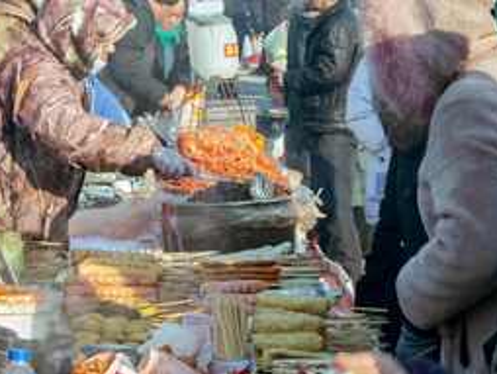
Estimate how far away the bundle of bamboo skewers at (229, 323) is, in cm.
492.2
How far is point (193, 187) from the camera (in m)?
7.354
